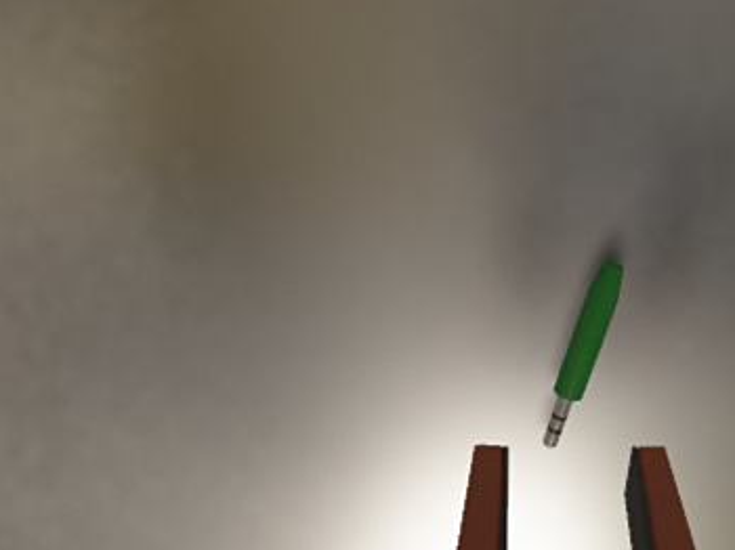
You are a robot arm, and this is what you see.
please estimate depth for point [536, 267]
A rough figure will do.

around 0.14 m

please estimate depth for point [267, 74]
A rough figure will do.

around 0.15 m

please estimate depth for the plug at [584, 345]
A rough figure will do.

around 0.14 m

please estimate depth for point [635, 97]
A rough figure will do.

around 0.13 m

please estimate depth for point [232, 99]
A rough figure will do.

around 0.15 m

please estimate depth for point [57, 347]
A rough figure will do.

around 0.18 m

